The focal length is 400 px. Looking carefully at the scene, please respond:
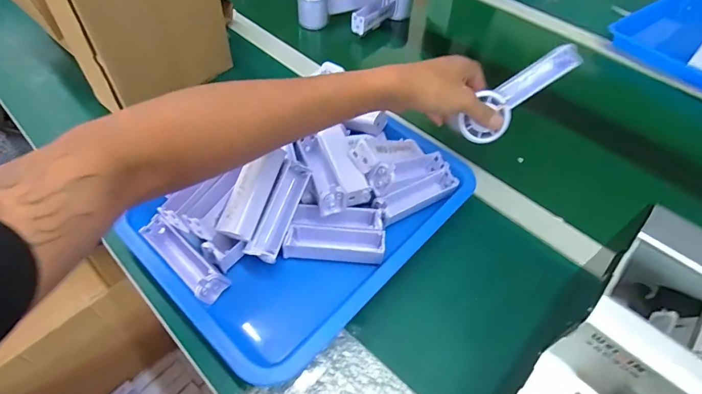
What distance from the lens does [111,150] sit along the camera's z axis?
25.3 cm

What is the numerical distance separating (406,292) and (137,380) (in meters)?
0.835

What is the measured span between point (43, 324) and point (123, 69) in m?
0.463

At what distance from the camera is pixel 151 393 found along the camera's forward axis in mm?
925

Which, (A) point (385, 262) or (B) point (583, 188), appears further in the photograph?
(B) point (583, 188)

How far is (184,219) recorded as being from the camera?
37.3 cm

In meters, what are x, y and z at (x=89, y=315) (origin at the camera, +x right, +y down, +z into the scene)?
(-0.459, 0.207, 0.699)

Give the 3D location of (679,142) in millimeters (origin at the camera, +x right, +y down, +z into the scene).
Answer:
(672, -111, 814)

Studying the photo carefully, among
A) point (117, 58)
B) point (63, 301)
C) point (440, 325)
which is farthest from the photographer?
point (63, 301)

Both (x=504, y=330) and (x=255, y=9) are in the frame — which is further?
(x=255, y=9)

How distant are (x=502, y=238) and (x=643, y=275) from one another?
0.142 meters

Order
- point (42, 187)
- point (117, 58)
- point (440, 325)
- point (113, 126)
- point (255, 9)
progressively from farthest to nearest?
point (255, 9) > point (117, 58) > point (440, 325) > point (113, 126) > point (42, 187)

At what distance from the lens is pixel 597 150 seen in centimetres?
92.7

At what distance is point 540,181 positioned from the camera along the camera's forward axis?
1019 mm

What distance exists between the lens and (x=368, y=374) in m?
0.351

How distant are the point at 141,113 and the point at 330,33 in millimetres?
573

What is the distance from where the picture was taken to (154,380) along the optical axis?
3.084 feet

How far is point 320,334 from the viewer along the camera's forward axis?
1.131ft

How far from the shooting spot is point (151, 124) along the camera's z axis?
0.275 m

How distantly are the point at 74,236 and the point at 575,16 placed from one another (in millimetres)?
1009

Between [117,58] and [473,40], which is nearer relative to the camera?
[117,58]

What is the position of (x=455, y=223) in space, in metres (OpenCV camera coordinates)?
(0.117, 0.029, 0.445)

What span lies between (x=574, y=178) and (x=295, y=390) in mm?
877
